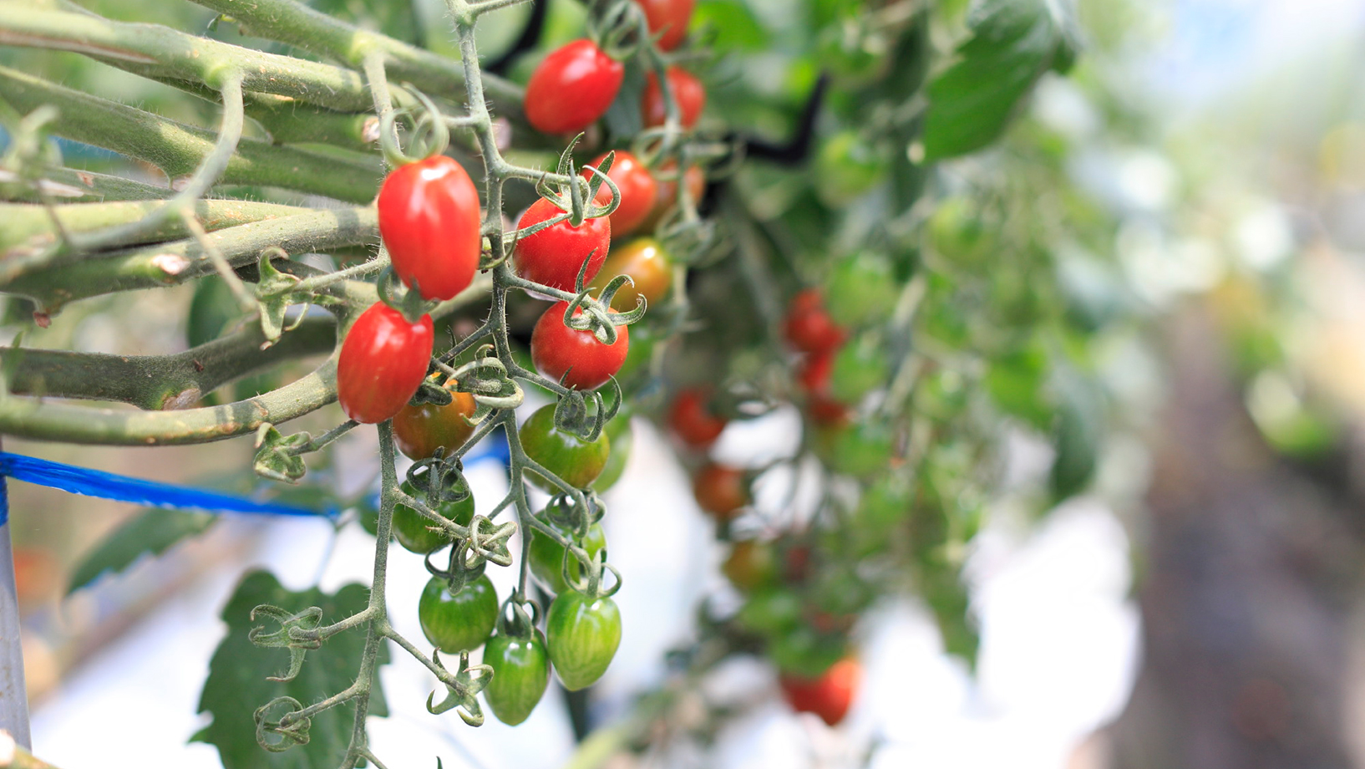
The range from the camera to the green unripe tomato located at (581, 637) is 304mm.
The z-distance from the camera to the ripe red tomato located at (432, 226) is 236mm.
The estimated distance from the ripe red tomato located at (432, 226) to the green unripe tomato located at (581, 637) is 138mm.
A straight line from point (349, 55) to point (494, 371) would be 124mm long.
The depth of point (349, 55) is 315mm.
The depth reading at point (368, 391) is 250mm.
